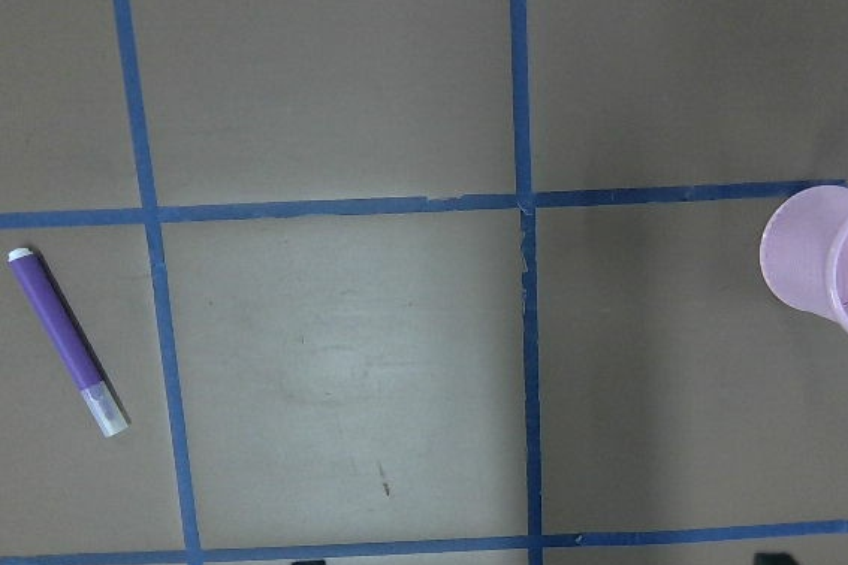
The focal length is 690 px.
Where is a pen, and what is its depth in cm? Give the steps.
Location: (24, 263)
Edges: (16, 248), (117, 432)
Span in pixels = √((117 − 16)² + (432 − 248)²) = 210 px
Physical span ≈ 13.4 cm
Distance from the camera = focal length × physical span ÷ span in pixels = 690 × 13.4 ÷ 210 = 44.0 cm
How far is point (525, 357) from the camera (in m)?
0.467
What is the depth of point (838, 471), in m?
0.486
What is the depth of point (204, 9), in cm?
42.2
